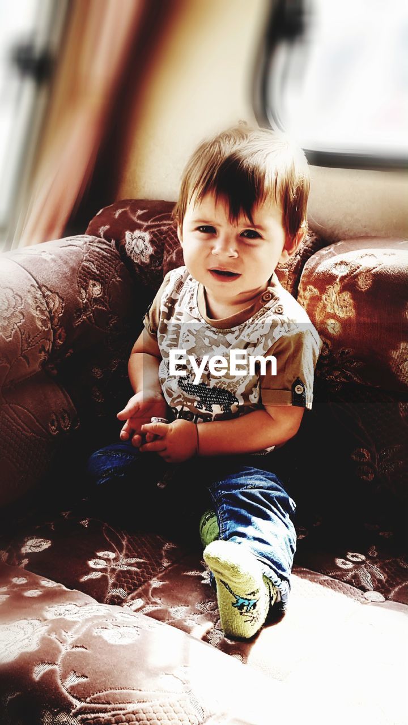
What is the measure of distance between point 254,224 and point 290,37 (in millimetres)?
248

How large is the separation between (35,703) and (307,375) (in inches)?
17.3

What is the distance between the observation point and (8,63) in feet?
2.65

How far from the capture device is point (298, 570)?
676mm

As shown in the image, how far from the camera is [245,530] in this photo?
0.61 meters

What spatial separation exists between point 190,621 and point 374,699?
0.18m

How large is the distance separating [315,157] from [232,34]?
19 centimetres

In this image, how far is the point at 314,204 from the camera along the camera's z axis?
779 mm

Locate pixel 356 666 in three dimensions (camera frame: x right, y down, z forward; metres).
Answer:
(0.14, 0.29, 0.55)

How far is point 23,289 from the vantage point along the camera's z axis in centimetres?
75

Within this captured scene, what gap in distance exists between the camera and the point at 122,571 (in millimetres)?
650

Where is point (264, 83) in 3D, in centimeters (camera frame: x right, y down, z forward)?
(8, -36, 76)

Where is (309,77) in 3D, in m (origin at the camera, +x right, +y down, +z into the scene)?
(0.13, -0.36, 0.74)

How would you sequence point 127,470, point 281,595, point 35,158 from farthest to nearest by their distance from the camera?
1. point 35,158
2. point 127,470
3. point 281,595

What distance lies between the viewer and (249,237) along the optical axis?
2.25 ft

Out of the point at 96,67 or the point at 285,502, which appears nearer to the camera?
the point at 285,502

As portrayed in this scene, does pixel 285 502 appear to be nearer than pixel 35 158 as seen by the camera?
Yes

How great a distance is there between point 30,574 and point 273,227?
48cm

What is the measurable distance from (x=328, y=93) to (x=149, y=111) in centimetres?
25

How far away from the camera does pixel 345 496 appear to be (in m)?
0.78

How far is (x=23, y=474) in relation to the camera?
760 millimetres

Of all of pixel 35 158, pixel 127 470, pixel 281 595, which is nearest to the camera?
pixel 281 595
